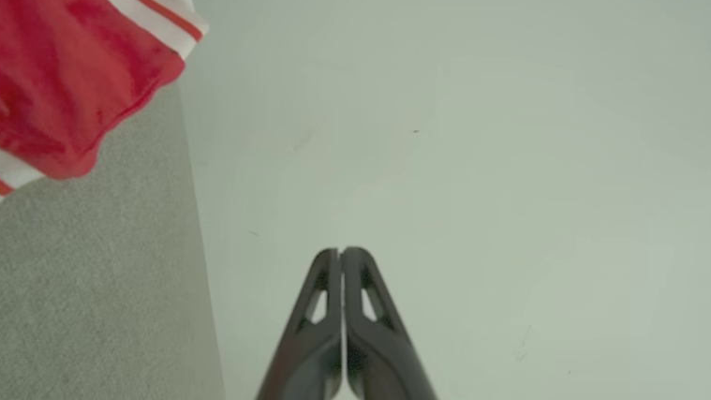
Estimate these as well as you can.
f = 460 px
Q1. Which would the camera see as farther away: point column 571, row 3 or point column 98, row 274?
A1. The farther one is point column 571, row 3.

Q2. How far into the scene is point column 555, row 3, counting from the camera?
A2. Depth: 61.3 centimeters.

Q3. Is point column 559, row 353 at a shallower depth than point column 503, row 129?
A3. Nope.

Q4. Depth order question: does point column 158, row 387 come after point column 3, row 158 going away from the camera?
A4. Yep.

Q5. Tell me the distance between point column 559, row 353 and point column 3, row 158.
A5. Estimated: 97.2 centimeters.

